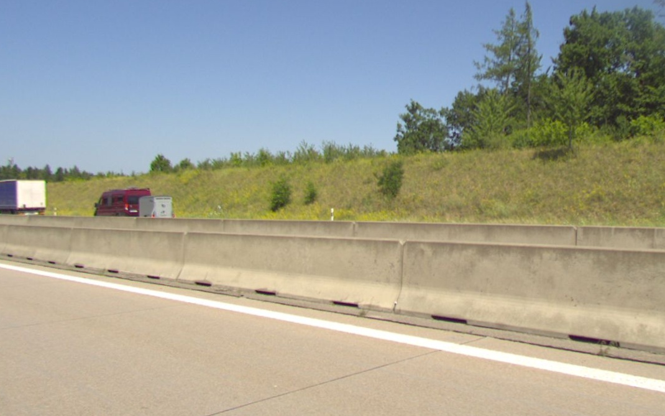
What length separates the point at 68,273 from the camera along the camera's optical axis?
53.4ft

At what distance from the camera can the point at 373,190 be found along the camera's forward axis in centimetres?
4818

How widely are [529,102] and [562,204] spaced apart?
137 ft

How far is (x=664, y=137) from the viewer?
3623cm

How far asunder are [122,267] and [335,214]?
3264cm

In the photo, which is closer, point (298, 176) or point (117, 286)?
point (117, 286)

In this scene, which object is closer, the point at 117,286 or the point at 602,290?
the point at 602,290

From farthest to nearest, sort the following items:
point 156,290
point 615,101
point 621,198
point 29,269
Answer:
point 615,101, point 621,198, point 29,269, point 156,290

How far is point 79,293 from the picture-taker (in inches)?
474

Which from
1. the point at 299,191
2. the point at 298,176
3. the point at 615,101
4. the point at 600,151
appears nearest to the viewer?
the point at 600,151

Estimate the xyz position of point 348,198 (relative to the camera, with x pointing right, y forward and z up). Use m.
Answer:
(1.38, 49.31, 0.75)

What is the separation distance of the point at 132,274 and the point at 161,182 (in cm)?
6827

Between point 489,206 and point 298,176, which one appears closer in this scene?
point 489,206

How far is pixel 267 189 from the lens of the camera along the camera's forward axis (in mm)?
60004

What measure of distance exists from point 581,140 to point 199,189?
42.7m

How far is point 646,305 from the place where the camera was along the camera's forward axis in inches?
236

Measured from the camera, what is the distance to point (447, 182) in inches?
1705

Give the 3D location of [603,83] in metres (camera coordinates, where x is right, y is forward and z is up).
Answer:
(27.16, 58.95, 12.19)

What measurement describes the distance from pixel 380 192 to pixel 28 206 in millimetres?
37622

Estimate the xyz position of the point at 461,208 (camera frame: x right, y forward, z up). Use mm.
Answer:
(8226, 38761, -23)

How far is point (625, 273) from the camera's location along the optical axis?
20.2ft

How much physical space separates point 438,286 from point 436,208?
3270cm

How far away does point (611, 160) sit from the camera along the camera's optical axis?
3547 cm
